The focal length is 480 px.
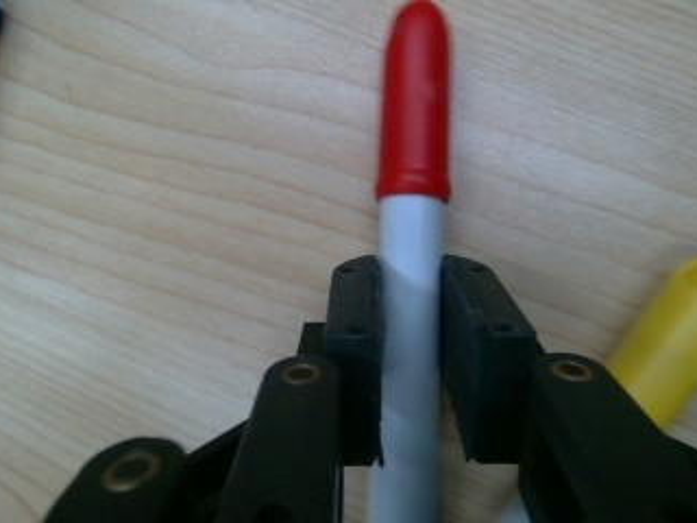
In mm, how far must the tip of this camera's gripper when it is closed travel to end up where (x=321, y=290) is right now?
21

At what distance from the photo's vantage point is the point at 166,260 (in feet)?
0.397

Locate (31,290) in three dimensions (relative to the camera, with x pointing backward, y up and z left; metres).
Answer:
(-0.123, -0.008, 0.080)

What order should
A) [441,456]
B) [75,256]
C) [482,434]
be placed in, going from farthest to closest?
1. [75,256]
2. [441,456]
3. [482,434]

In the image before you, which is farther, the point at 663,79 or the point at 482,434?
the point at 663,79

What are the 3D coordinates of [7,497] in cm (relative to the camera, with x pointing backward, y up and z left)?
(-11.8, -5.7, 8.3)

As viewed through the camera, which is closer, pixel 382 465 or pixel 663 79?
pixel 382 465

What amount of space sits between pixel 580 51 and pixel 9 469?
0.577ft

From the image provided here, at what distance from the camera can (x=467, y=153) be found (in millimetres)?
117

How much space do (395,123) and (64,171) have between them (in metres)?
0.091

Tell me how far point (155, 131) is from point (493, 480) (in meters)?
0.120

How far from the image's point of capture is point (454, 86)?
11.9cm

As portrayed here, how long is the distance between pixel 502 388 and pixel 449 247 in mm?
50

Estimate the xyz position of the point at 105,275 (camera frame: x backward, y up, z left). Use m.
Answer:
(-0.122, -0.004, 0.061)

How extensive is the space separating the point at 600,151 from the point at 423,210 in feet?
0.189

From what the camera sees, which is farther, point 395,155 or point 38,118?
point 38,118

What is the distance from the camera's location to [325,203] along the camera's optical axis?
4.68 inches

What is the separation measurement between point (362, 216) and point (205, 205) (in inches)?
1.57

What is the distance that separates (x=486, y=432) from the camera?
0.237 feet

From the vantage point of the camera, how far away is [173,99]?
125 millimetres

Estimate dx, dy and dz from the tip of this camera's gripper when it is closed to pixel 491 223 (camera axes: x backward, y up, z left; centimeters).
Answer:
(-0.3, 1.6, -2.1)

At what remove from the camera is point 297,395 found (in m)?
0.064

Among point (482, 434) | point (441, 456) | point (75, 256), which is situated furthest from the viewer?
point (75, 256)

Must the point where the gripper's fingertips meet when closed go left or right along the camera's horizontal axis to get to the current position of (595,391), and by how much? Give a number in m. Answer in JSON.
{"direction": "right", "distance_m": 0.019}

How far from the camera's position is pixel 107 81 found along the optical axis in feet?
0.419

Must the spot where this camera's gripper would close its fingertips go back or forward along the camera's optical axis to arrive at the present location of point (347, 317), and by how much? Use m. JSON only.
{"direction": "back", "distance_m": 0.037}

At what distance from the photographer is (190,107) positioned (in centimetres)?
12.5
